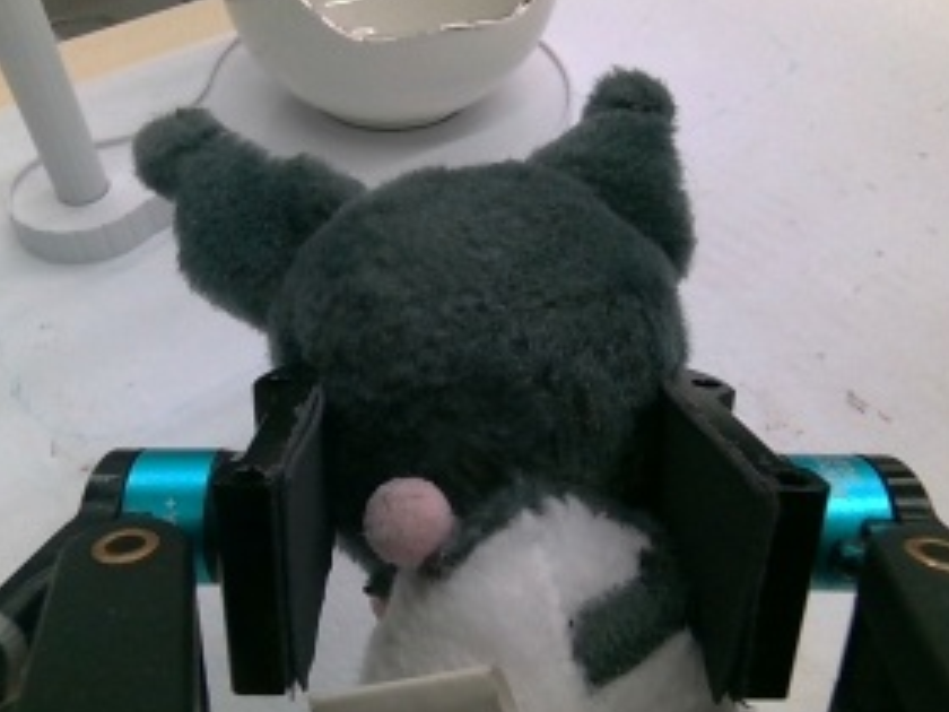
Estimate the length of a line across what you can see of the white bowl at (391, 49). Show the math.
True span ≈ 10.6 cm
Opposite edges: (252, 52), (527, 52)
Span in pixels = 527 - 252 = 275 px
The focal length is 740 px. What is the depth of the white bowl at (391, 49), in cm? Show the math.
Distance = focal length * true span / span in pixels = 740 * 10.6 / 275 = 28.5 cm
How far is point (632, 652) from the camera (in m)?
0.074
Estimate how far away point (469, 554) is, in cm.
7.5
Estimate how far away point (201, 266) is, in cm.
10.0
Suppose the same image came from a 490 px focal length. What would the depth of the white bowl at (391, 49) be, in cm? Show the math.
Distance = focal length * true span / span in pixels = 490 * 10.6 / 275 = 18.9 cm
